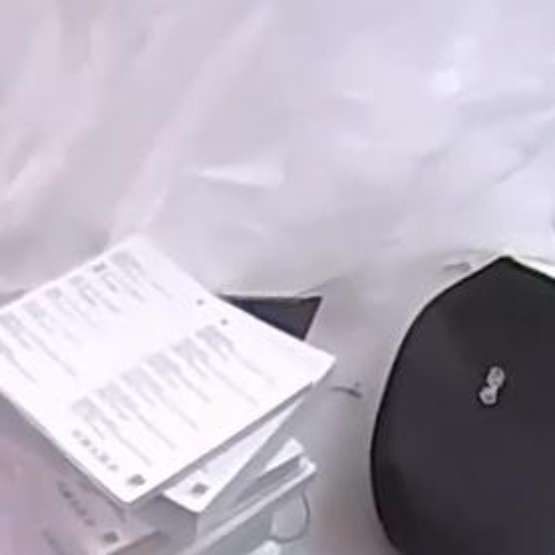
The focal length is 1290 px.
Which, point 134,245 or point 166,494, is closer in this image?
point 166,494

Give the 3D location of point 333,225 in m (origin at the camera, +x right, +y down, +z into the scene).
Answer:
(0.024, -0.023, 0.567)

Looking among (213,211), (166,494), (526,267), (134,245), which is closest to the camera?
(166,494)

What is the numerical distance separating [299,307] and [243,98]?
0.295 ft

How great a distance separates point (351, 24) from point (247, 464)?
0.647 feet

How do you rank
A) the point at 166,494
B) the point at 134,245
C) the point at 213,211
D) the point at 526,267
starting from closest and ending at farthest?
the point at 166,494 → the point at 134,245 → the point at 213,211 → the point at 526,267

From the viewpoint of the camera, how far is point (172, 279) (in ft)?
1.628

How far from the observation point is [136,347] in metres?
0.470

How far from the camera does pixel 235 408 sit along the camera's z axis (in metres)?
0.450

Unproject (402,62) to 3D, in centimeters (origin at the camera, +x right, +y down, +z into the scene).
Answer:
(5.4, -9.3, 56.4)

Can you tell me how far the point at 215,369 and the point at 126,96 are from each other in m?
0.131

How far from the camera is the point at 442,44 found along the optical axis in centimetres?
57.4

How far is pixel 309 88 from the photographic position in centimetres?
54.8

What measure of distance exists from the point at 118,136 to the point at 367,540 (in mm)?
193

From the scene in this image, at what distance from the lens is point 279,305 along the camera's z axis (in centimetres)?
53.8

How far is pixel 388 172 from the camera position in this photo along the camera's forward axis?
0.568m

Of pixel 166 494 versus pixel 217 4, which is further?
pixel 217 4

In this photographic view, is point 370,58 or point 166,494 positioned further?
point 370,58

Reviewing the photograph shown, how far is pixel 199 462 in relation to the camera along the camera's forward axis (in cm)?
43.3

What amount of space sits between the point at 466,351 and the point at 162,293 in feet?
0.496

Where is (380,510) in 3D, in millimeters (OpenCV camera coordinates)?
(41, 92, 512)

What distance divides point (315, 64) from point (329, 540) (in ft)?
0.645

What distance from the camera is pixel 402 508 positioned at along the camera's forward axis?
51.1cm
